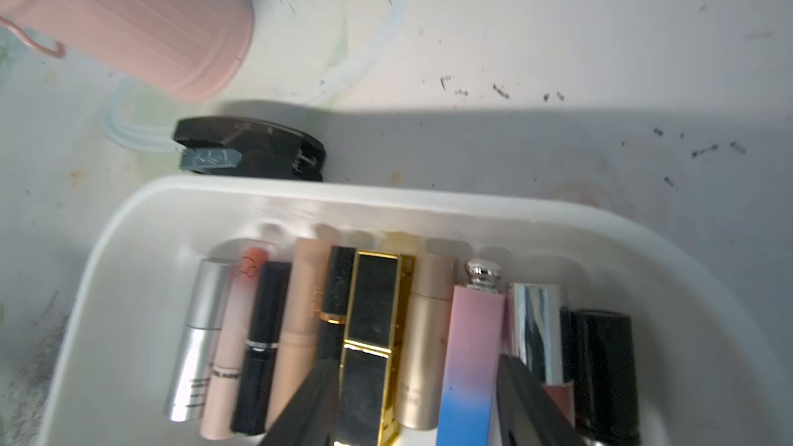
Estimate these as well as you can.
* **the gold-and-black square lipstick at column 369, row 336 fingertip range (mm):** 45
